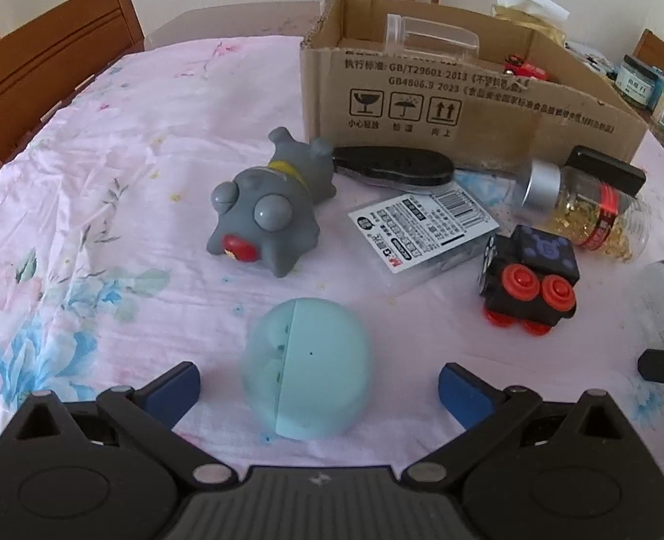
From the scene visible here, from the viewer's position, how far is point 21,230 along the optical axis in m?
0.194

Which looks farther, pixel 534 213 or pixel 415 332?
pixel 534 213

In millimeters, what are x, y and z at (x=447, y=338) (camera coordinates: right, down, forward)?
(54, 31, 162)

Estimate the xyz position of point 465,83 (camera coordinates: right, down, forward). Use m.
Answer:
(0.079, -0.110, 0.185)

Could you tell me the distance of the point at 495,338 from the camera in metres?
0.161

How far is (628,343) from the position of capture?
0.519 ft

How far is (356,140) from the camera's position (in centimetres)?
22.6

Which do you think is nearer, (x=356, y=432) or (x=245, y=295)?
(x=356, y=432)

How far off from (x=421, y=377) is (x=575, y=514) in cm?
10.9

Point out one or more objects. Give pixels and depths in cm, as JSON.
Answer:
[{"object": "pink floral tablecloth", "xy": [104, 185], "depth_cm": 21.5}, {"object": "pale-blue egg-shaped plastic capsule", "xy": [307, 367], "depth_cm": 12.2}]

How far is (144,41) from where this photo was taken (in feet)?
1.499

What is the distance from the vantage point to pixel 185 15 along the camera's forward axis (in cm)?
54.6

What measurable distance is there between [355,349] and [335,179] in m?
0.126

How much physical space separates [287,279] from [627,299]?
21.1cm

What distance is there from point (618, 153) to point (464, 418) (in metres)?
0.231

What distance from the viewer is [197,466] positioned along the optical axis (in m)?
0.061

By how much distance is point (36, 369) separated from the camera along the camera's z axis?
137 mm

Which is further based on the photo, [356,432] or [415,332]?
[415,332]
